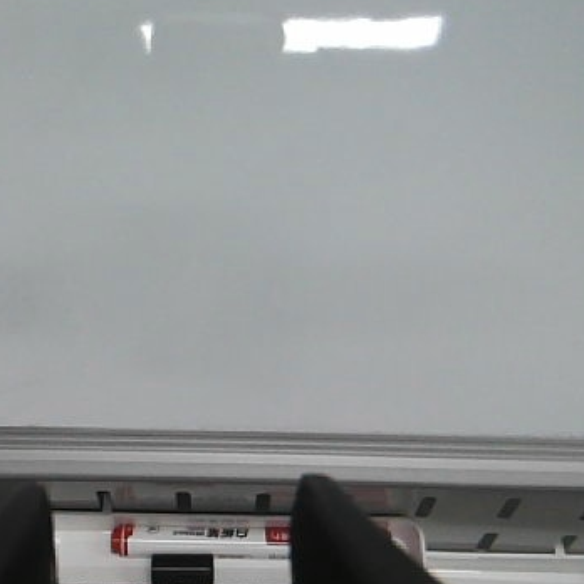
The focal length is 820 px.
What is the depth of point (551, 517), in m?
0.417
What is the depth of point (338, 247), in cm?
25.9
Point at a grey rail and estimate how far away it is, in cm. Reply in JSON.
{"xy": [170, 453], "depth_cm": 29.1}
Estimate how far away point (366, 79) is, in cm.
23.5
